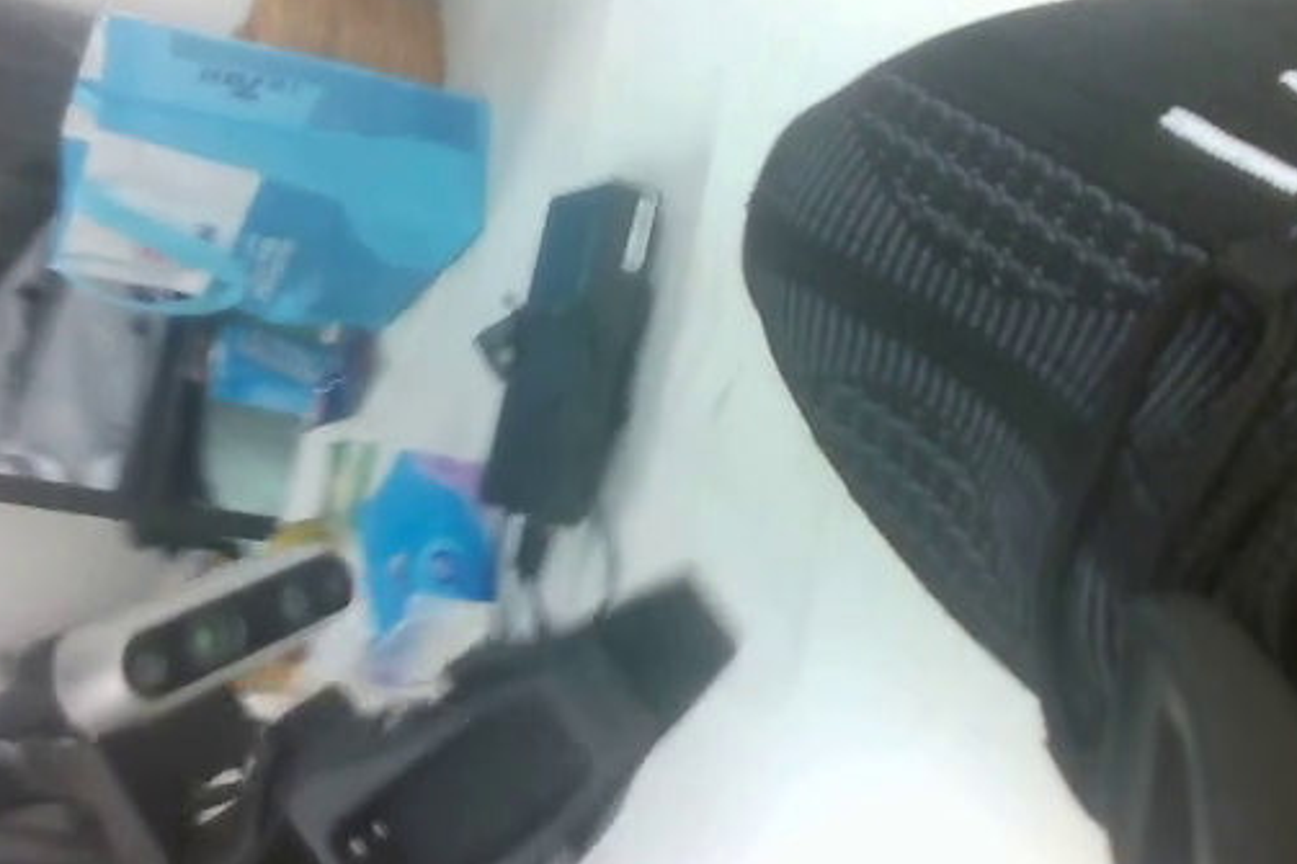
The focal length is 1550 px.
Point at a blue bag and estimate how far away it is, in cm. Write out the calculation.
Pixel: (282, 186)
Edges: (64, 147), (472, 237)
Span in pixels = sqrt((472 - 64)^2 + (237 - 147)^2) = 418 px
Real span: about 31.6 cm
Depth = focal length * real span / span in pixels = 1550 * 31.6 / 418 = 117.2 cm
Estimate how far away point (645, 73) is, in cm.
100.5
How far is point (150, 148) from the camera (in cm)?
116.5
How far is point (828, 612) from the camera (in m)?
0.699
